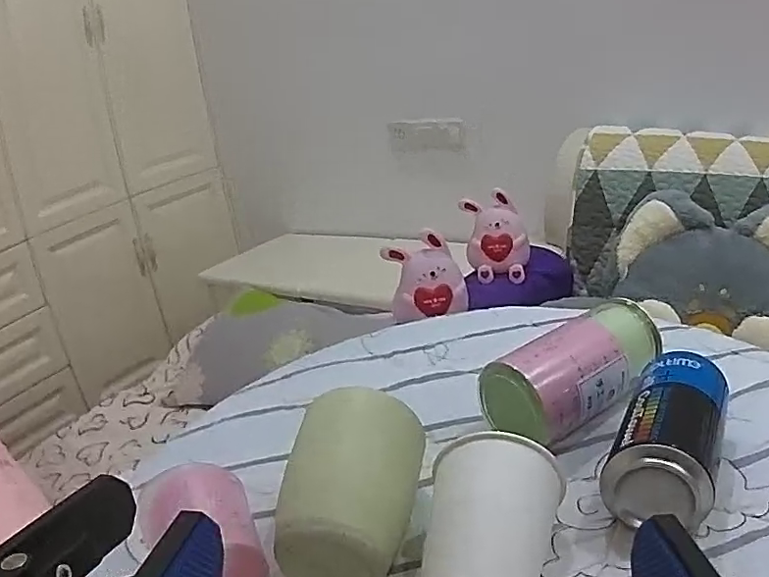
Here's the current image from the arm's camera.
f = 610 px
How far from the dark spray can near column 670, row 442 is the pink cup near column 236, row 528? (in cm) 22.7 cm
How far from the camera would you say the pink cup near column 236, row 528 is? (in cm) Around 29.6 cm.
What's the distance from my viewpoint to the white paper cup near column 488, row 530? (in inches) Somewhere near 10.5 in.
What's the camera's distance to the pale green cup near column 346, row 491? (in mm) About 295 mm.
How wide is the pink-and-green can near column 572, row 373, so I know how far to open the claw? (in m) Probably around 0.065 m.
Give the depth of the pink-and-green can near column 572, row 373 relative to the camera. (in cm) Somewhere near 38.0 cm.
